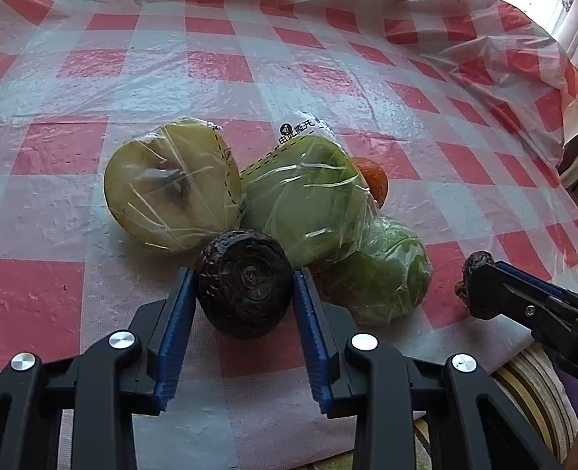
Prompt: How far is the surface at (x=294, y=204) from where the picture was taken?
Options: 3.2 inches | 1.1 inches | 1.9 inches | 5.6 inches
Response: 5.6 inches

Prompt: How far is the surface at (x=236, y=352) from where the picture was taken?
Options: 5.2 inches | 2.4 inches
Response: 5.2 inches

Prompt: How far is the surface at (x=317, y=241) from where the picture was taken?
Options: 5.4 inches | 3.0 inches | 9.9 inches
Response: 5.4 inches

Prompt: How far is the surface at (x=504, y=227) from where the picture was taken?
Options: 9.8 inches | 2.7 inches | 5.2 inches | 1.4 inches
Response: 9.8 inches

Prompt: How far is the surface at (x=461, y=131) from where the picture was taken?
Options: 28.6 inches | 13.3 inches
Response: 13.3 inches

